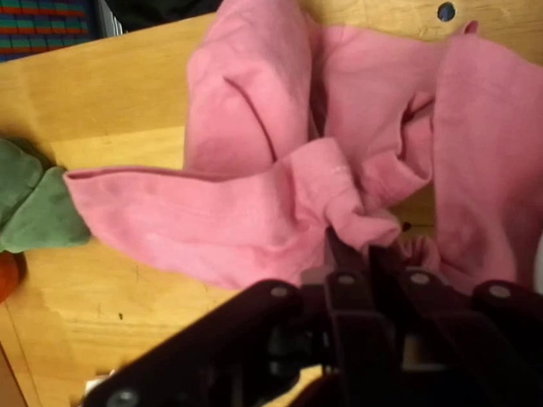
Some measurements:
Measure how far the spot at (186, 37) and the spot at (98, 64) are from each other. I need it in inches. About 3.2 in, straight-line.
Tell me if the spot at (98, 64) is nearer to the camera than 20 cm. No
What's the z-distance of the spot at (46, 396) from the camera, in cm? Depth: 48.5 cm.
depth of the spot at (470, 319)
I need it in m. It's roughly 0.103 m from the lens.
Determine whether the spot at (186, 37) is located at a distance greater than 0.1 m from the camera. Yes
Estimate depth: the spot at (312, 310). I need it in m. Depth: 0.123 m.
